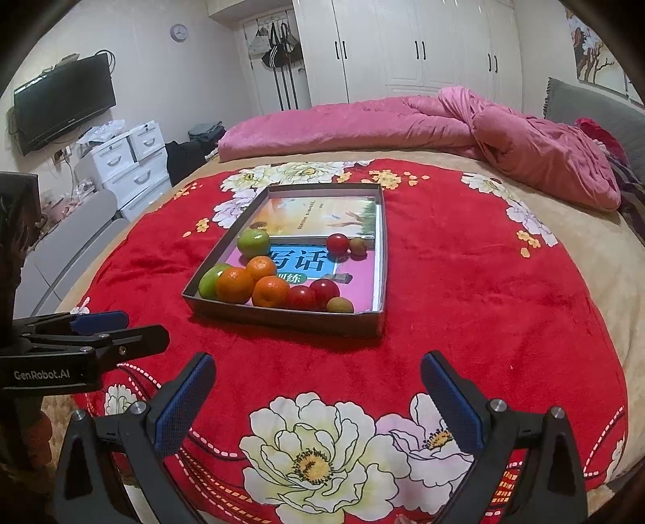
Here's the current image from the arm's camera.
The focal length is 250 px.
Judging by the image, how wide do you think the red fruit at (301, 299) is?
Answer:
0.028 metres.
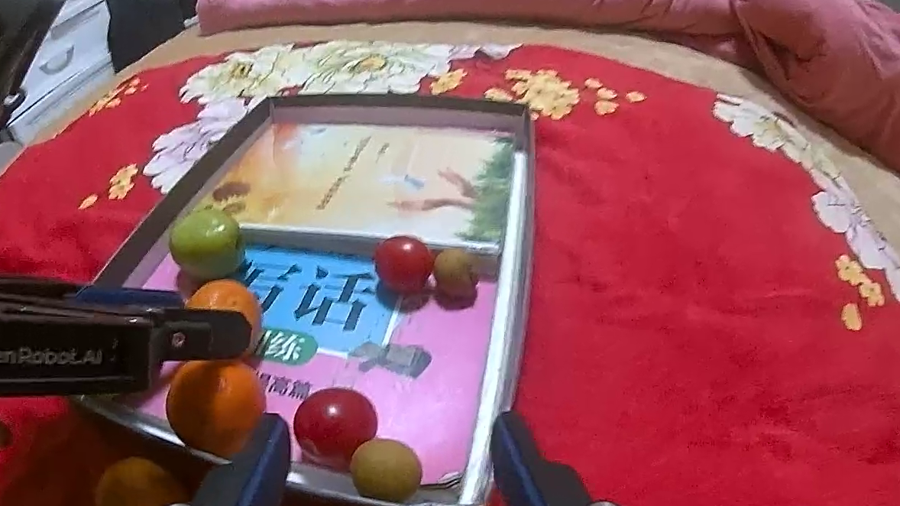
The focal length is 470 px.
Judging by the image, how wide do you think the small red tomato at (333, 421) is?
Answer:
0.027 metres.
